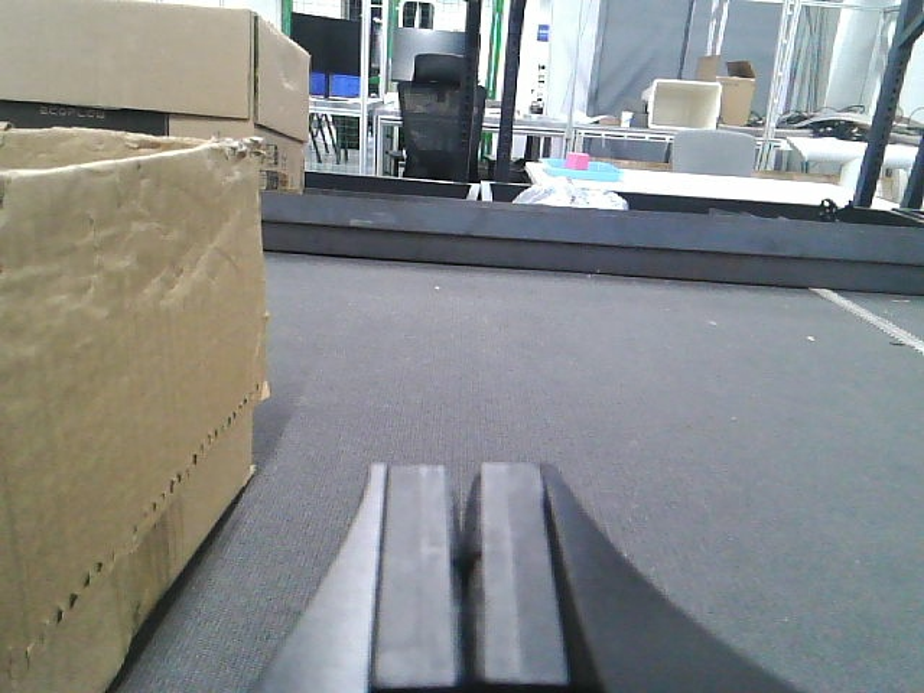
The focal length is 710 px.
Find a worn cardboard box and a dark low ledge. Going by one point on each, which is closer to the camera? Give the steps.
Worn cardboard box: at (123, 376), depth ≈ 26.0 cm
Dark low ledge: at (578, 238), depth ≈ 96.6 cm
Compare the depths: 26.0 < 96.6
Answer: worn cardboard box
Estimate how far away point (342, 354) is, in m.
0.633
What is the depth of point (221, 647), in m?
0.306
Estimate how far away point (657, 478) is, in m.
0.463
